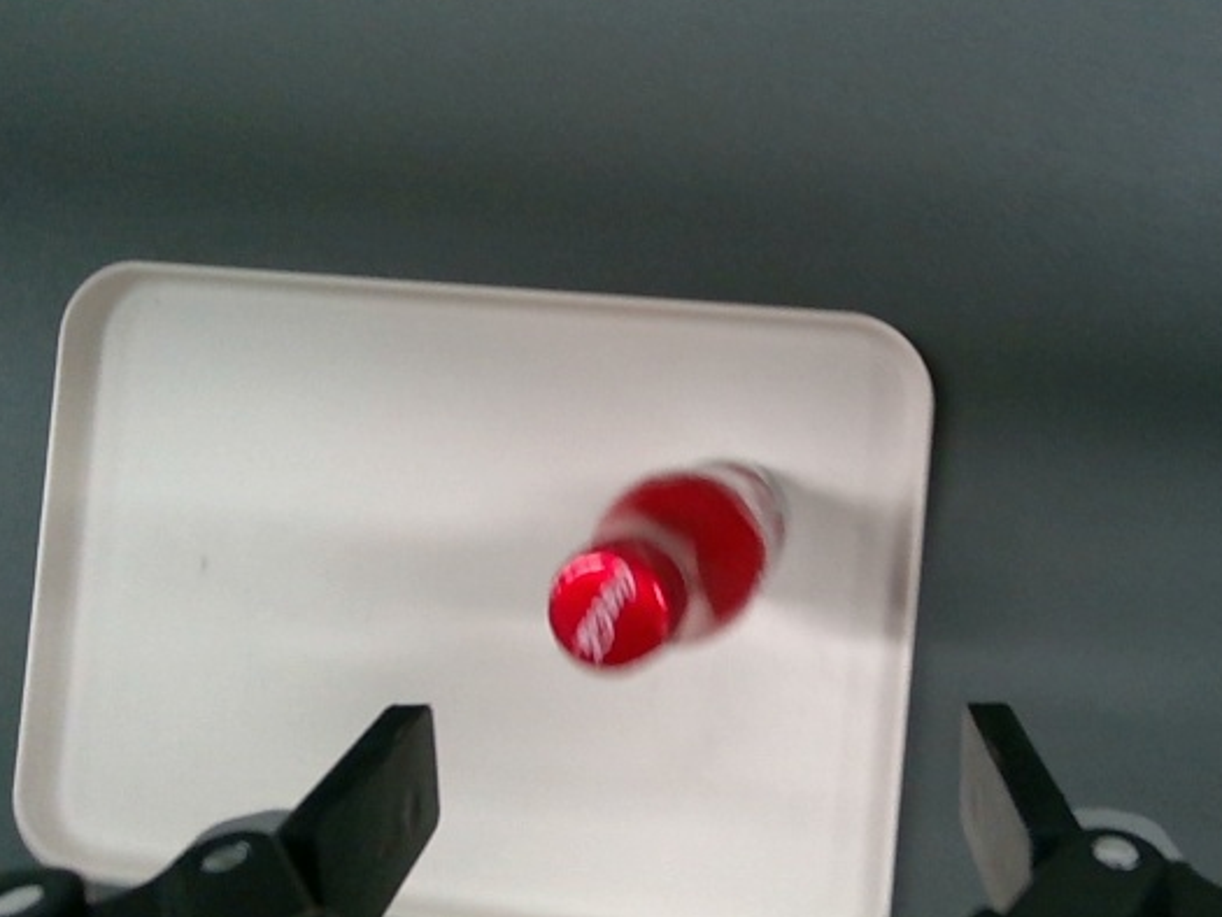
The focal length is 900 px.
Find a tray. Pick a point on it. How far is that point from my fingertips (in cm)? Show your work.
Where the fingertips would meet: pixel (690, 720), depth ≈ 15.5 cm
Tray: pixel (294, 552), depth ≈ 38.9 cm
Forward = object depth - fingertip depth = 38.9 - 15.5 = 23.4 cm
Right of the fingertips ≈ -18.8 cm
Down from the fingertips ≈ 0.8 cm
Distance = sqrt(forward^2 + right^2 + down^2) = sqrt(23.4^2 + (-18.8)^2 + 0.8^2) = 30.0 cm
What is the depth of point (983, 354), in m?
0.365
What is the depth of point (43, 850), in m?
0.392
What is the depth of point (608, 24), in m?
0.381
